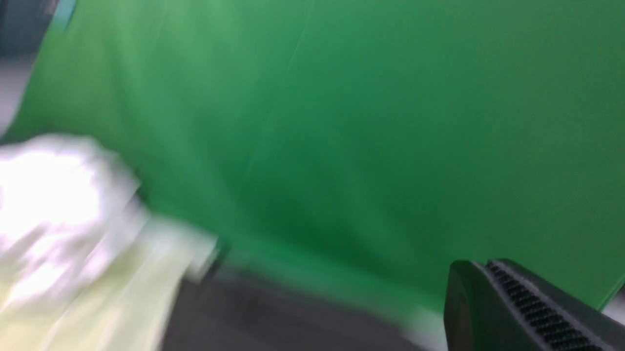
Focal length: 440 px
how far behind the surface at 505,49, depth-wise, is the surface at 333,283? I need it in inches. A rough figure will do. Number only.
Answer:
5
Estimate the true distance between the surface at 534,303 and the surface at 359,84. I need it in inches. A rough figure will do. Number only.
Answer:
21
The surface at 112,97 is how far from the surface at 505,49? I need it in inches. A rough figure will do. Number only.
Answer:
21
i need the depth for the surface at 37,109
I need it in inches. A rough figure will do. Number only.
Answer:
24
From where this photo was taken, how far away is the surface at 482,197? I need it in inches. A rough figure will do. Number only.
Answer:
27
